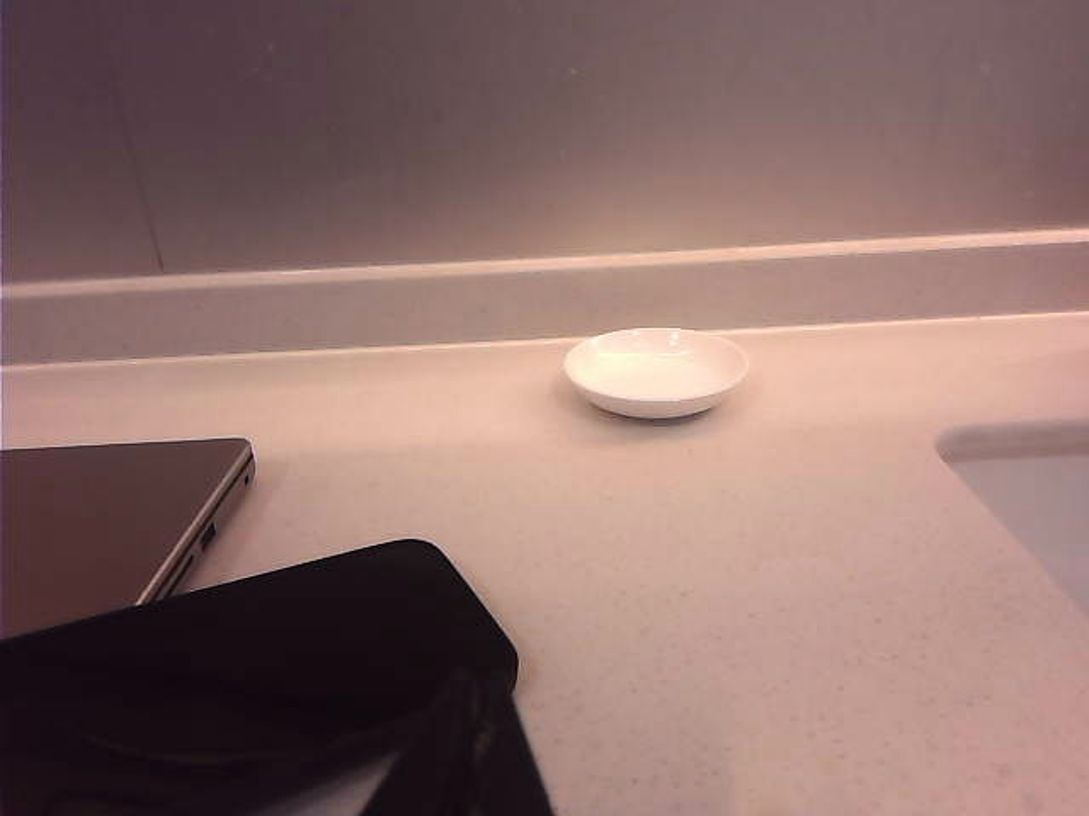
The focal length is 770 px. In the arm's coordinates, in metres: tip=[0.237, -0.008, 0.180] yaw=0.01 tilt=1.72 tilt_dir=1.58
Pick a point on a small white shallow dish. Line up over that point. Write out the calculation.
Small white shallow dish: pixel (655, 369)
Going straight down, the gripper lands: below the image
Gap right in the image ≈ 0.056 m
Gap up in the image ≈ 0.349 m
Image right, in the arm's axes = (cos(yaw), sin(yaw)) = (cos(0.01), sin(0.01)) = (1.000, 0.010)
Image up, in the arm's axes = (-sin(yaw), cos(yaw)) = (-0.010, 1.000)
Move = gap right × image right + gap up × image up = 0.056 × (1.000, 0.010) + 0.349 × (-0.010, 1.000) = (0.053, 0.350) m
Goal = tip + move = (0.237, -0.008) + (0.053, 0.350) = (0.290, 0.342) m
Length of the move = √(0.053² + 0.350²) = 0.354 m
Lined up before moving (within 0.02 m)? 0.354 ≥ 0.02, so no
